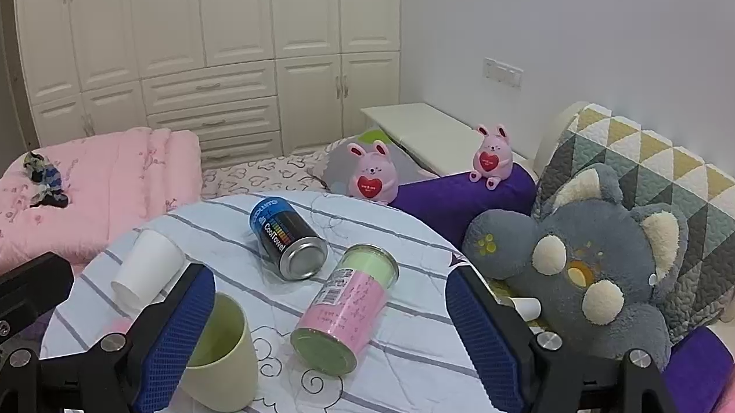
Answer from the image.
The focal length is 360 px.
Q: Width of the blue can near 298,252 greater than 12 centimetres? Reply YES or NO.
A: NO
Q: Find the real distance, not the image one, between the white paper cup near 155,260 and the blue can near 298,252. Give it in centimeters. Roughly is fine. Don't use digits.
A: seventeen centimetres
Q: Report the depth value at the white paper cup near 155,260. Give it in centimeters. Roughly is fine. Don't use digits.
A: thirty-nine centimetres
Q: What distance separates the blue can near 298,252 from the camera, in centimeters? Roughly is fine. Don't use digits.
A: forty centimetres
